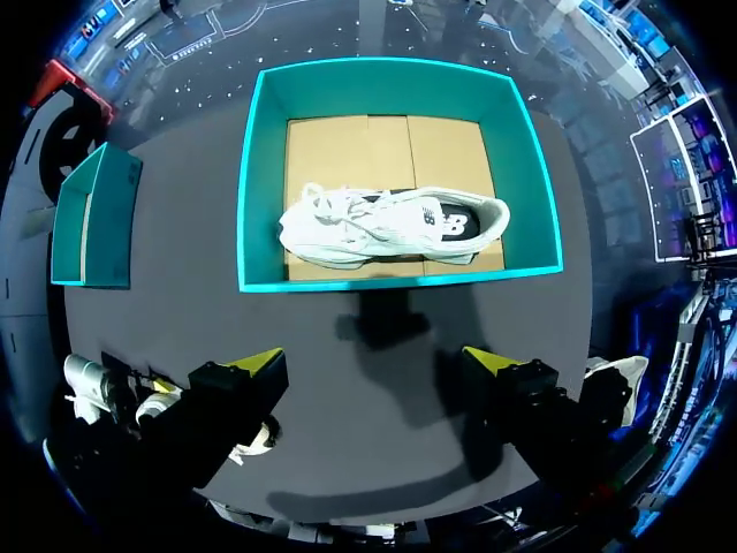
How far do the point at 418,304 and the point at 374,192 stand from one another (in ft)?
0.585

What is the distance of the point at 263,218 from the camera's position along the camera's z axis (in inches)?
10.94

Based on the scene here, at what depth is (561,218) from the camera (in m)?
0.389

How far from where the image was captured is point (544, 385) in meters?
0.064

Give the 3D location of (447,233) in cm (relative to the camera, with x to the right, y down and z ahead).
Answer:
(10.0, -4.4, 32.2)

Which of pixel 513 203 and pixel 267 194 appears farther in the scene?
pixel 513 203

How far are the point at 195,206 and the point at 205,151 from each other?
0.117 metres

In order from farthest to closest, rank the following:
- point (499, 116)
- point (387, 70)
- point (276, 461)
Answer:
1. point (276, 461)
2. point (499, 116)
3. point (387, 70)

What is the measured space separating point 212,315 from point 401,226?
343 millimetres

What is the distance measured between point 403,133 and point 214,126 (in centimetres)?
38.2

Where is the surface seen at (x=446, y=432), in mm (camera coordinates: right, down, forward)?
(132, 304, 356)

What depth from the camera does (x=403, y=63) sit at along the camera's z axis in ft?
0.810

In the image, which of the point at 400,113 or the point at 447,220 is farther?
the point at 400,113

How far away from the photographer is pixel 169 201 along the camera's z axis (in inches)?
13.88

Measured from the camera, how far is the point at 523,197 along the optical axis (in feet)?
0.979

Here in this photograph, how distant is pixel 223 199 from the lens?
35.8cm

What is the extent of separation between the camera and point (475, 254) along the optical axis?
355mm

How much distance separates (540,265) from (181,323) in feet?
1.967

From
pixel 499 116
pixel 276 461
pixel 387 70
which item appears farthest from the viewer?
pixel 276 461

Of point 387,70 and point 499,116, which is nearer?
point 387,70

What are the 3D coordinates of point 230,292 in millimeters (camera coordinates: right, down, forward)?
(-235, 43, 353)

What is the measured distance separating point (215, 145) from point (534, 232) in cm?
56.7

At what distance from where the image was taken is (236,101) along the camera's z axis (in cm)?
36.7
